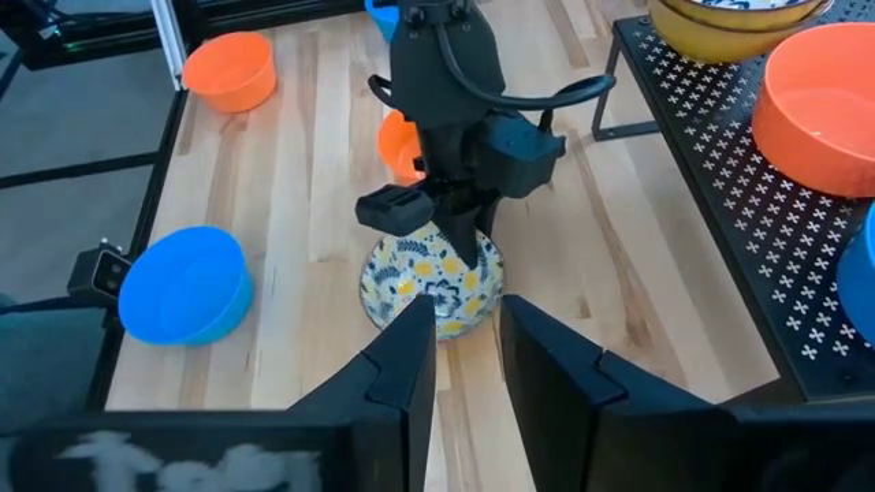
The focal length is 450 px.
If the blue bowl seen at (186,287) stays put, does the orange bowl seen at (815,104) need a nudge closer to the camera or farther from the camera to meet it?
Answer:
farther
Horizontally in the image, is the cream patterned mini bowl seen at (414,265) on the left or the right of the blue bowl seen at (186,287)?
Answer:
right
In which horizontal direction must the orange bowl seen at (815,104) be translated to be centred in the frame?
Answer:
left
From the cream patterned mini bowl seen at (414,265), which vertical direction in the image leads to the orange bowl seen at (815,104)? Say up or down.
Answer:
up
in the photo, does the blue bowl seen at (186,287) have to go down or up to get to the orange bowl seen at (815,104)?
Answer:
up
